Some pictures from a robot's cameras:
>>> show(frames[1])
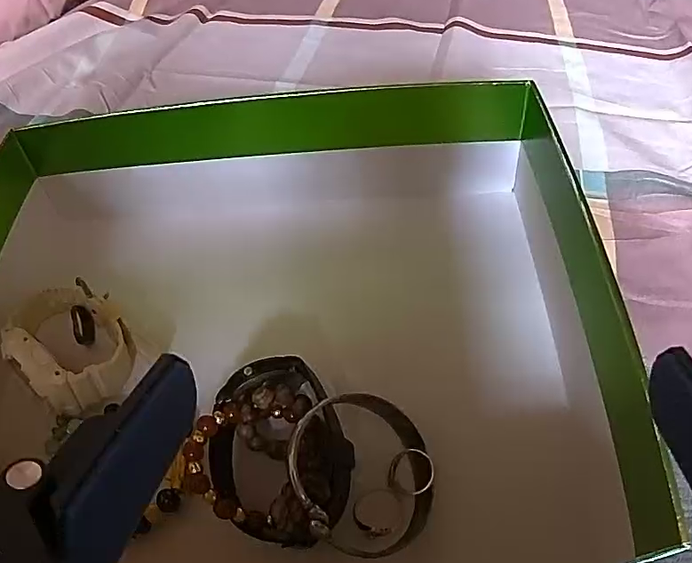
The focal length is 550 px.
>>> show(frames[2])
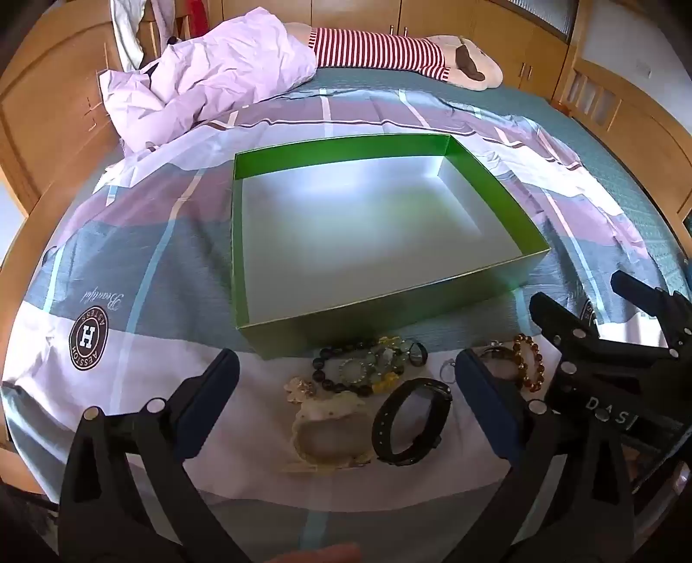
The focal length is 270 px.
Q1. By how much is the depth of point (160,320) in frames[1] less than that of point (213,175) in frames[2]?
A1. 3.3 in

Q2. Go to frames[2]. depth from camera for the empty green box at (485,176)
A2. roughly 10.3 in

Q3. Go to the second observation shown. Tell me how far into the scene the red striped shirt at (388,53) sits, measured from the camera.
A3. roughly 27.7 in

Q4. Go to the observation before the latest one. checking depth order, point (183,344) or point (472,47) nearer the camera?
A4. point (183,344)

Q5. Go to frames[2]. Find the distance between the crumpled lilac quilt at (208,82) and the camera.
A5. roughly 16.3 in

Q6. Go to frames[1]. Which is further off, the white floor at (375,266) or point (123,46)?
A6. point (123,46)

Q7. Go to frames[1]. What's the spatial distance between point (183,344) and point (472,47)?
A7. roughly 11.5 in

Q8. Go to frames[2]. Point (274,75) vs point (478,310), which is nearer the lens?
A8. point (478,310)

